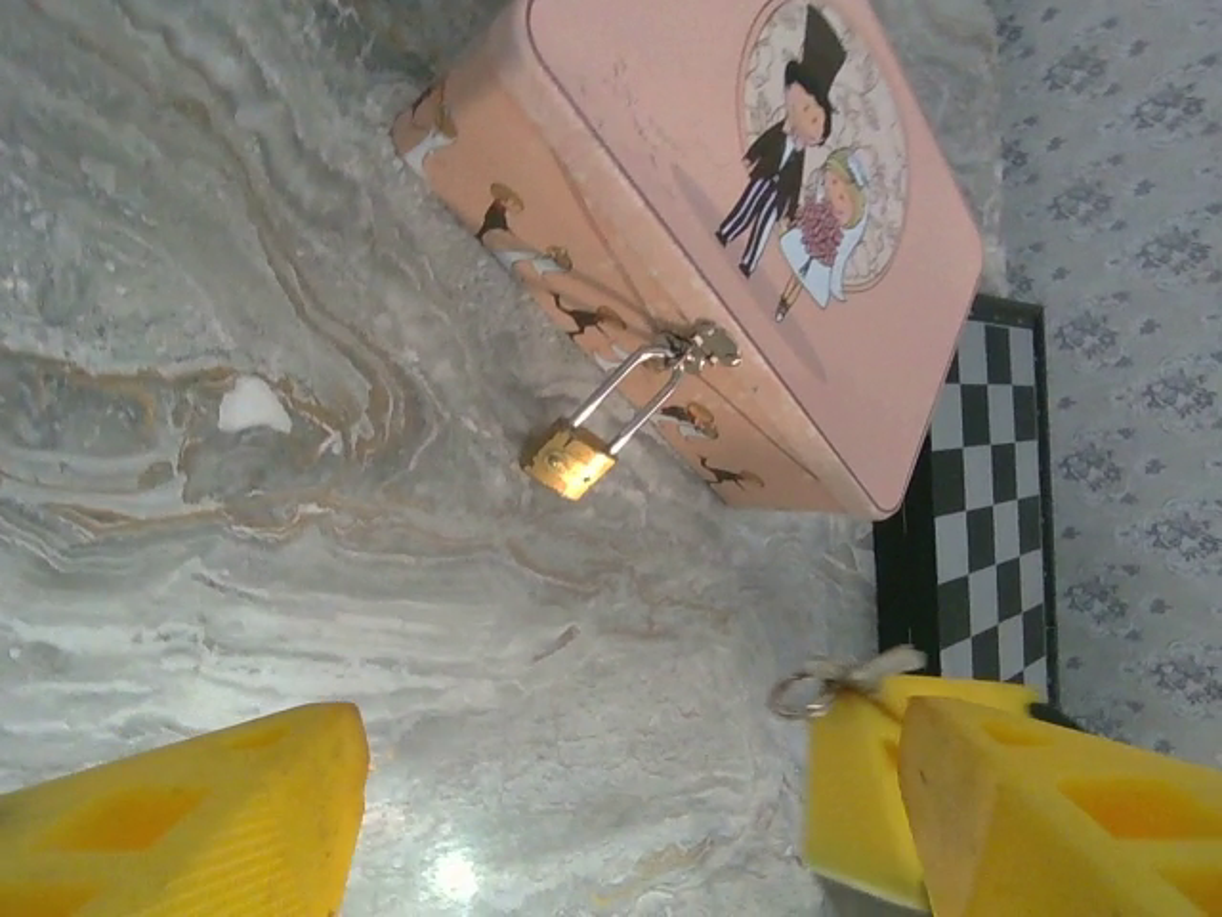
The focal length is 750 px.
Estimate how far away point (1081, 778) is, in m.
0.069
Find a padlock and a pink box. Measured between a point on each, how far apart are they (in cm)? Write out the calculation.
Padlock: pixel (569, 457), depth ~ 29.1 cm
Pink box: pixel (673, 163), depth ~ 23.9 cm
Gap in the image plane ~ 10.1 cm
Depth gap = 29.1 - 23.9 = 5.2 cm
Distance = sqrt(gap in the image plane**2 + depth gap**2) = sqrt(10.1**2 + 5.2**2) = 11.4 cm
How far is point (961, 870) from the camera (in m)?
0.078
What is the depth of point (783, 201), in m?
0.278
